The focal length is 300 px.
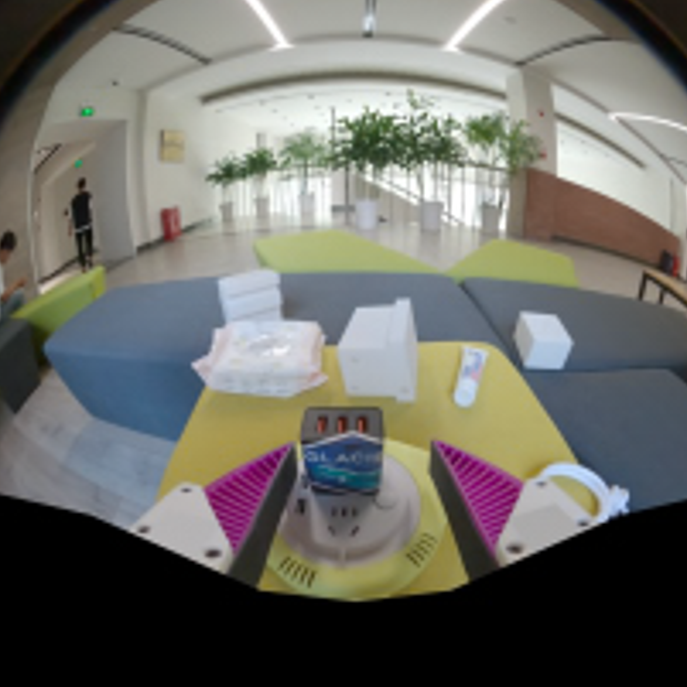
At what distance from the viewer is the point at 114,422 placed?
0.733m

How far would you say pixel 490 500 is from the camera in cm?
9.0

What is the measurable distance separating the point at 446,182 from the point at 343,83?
297.2 centimetres

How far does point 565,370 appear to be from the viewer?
1.400 feet

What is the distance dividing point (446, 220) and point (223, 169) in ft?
14.186

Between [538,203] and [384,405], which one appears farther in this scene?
[538,203]

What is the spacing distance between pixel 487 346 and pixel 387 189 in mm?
4520

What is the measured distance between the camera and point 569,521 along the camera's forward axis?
60mm

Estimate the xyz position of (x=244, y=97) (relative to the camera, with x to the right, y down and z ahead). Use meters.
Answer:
(-2.103, -4.947, 4.212)

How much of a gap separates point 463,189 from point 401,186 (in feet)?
3.241

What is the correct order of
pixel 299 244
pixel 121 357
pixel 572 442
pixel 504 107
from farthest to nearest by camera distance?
pixel 504 107, pixel 299 244, pixel 121 357, pixel 572 442

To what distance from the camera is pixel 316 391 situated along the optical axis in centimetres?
34.3

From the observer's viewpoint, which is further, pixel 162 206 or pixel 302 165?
pixel 302 165

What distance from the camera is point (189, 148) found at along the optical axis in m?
4.120

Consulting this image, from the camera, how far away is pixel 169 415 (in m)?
0.631

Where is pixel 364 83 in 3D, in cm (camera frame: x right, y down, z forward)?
(32.6, -493.6, 403.8)

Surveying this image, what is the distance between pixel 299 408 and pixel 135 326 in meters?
0.565

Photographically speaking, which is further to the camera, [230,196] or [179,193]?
[230,196]

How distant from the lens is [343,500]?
174 millimetres

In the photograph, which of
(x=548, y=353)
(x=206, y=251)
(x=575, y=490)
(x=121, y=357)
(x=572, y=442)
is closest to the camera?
(x=575, y=490)

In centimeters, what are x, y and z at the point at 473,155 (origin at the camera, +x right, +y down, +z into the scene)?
(180.5, -263.0, 328.9)

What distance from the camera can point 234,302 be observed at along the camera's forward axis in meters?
0.508

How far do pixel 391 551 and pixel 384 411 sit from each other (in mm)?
172
